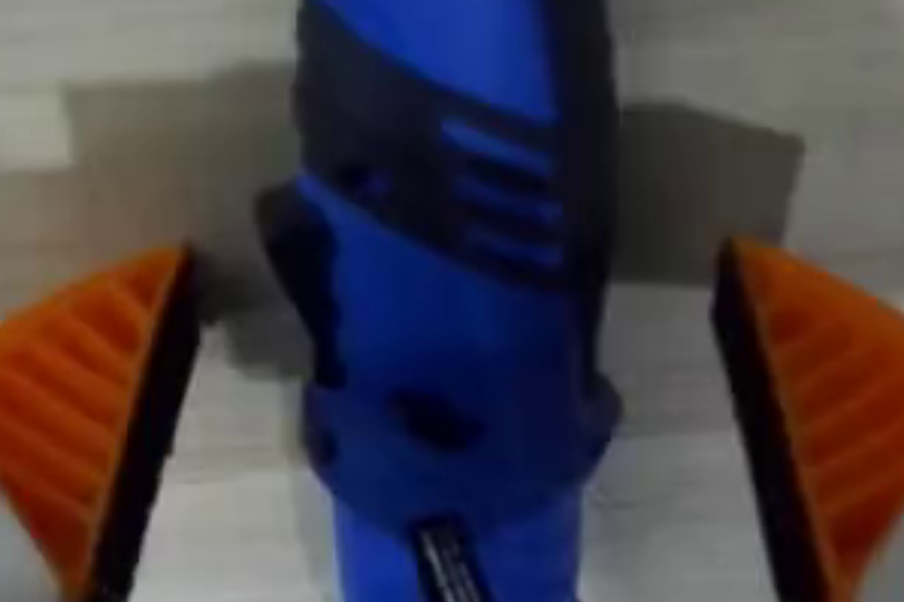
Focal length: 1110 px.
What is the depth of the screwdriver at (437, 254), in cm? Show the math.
Actual size ≈ 5.2 cm
Edges: (274, 267), (615, 242)
Size in the image = √((615 - 274)² + (267 - 242)²) = 342 px
Distance from the camera = focal length × actual size / size in the image = 1110 × 5.2 / 342 = 16.9 cm
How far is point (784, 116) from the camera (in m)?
0.193
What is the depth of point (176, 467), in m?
0.229
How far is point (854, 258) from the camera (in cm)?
21.2
